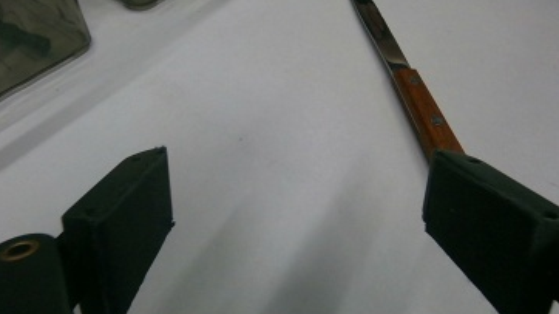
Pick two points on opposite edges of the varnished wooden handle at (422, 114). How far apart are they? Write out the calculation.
Physical size ≈ 1.3 cm
Opposite edges: (411, 121), (437, 107)
Size in the image = √((437 − 411)² + (121 − 107)²) = 30 px
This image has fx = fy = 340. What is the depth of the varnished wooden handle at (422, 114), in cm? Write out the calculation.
Depth = focal length × physical size / size in the image = 340 × 1.3 / 30 = 14.7 cm
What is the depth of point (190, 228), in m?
0.124
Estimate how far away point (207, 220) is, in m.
0.127
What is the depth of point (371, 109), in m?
0.169
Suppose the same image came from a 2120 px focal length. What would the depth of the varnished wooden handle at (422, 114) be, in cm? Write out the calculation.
Depth = focal length × physical size / size in the image = 2120 × 1.3 / 30 = 91.9 cm
